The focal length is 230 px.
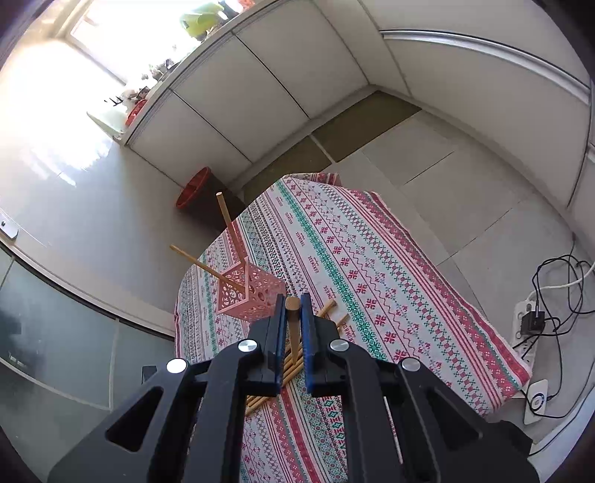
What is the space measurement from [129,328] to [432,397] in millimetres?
677

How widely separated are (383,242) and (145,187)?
1.10 metres

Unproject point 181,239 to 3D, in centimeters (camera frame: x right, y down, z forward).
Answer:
(-53.6, -3.2, 100.2)

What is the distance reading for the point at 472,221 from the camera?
47.3 cm

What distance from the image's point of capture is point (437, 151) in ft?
2.07

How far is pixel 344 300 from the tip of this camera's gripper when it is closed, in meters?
0.22

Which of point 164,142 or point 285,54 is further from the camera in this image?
point 164,142

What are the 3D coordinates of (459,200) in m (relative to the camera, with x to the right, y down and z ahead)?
(0.472, -0.130, 0.521)

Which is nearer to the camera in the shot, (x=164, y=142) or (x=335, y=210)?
(x=335, y=210)

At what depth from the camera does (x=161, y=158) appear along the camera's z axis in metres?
1.04

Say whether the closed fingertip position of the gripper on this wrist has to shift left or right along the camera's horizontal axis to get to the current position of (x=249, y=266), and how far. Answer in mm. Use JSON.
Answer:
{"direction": "left", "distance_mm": 69}

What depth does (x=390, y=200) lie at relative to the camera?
676 mm

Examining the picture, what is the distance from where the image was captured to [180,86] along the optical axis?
2.594 feet

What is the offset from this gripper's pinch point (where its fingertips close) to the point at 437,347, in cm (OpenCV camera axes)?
(17.1, 8.6, 8.6)

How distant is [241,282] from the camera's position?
15.18 inches

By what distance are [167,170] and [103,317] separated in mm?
935

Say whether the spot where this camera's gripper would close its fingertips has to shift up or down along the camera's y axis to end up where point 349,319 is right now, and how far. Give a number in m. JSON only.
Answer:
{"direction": "down", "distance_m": 0.069}

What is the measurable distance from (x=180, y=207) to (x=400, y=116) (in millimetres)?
1116

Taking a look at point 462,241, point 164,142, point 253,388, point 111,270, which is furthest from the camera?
point 164,142

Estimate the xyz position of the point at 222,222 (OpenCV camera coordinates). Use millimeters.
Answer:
(-365, -120, 1135)

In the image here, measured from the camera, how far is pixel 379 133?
852mm

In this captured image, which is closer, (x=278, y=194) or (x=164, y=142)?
(x=278, y=194)

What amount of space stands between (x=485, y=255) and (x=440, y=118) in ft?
1.99

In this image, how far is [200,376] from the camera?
0.07 meters

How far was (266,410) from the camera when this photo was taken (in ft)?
1.00

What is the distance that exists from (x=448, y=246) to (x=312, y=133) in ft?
3.15

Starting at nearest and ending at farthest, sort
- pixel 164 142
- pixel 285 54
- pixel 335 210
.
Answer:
pixel 335 210, pixel 285 54, pixel 164 142
